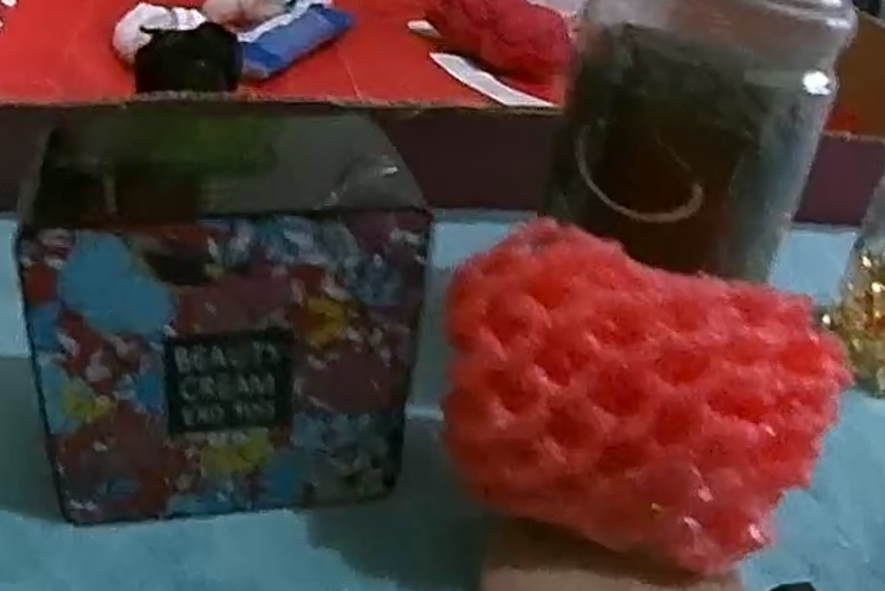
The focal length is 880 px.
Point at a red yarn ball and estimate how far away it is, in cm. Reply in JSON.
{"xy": [619, 403], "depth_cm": 13.9}
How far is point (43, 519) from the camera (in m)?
0.164
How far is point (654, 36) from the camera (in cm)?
15.7
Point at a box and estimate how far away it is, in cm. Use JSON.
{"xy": [220, 272], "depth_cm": 13.9}
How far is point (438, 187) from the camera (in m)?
0.272
